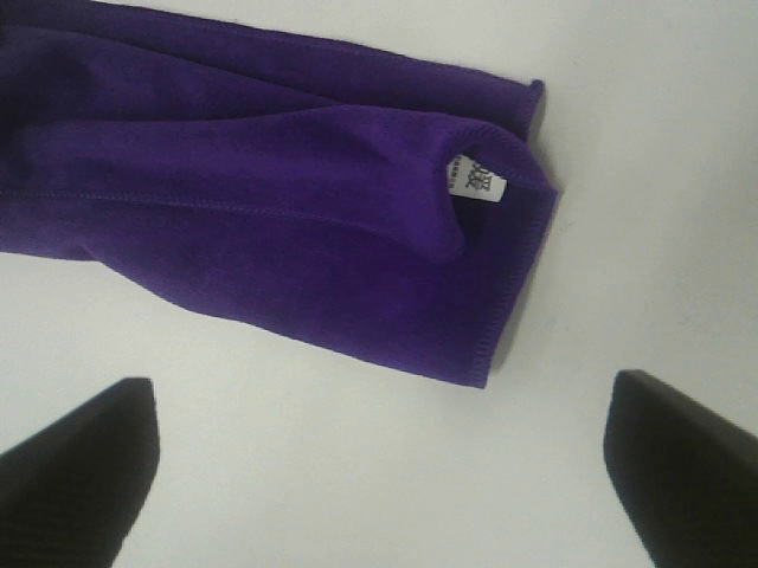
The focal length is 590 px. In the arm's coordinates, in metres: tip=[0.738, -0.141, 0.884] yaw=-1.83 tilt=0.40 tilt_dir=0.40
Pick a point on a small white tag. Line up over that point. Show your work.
Small white tag: pixel (475, 179)
Spot straight below the gripper: (452, 318)
Offset right in the image: about 0.010 m
Offset up in the image: about 0.062 m
Image right, in the arm's axes = (cos(yaw), sin(yaw)) = (cos(-1.83), sin(-1.83)) = (-0.256, -0.967)
Image up, in the arm's axes = (-sin(yaw), cos(yaw)) = (0.967, -0.256)
Move = offset right * image right + offset up * image up = 0.010 * (-0.256, -0.967) + 0.062 * (0.967, -0.256) = (0.057, -0.026) m
Target = tip + move = (0.738, -0.141) + (0.057, -0.026) = (0.795, -0.167) m
Distance to move = sqrt(0.057^2 + (-0.026)^2) = 0.063 m
Already lined up (within 0.02 m)? 0.063 >= 0.02, so no
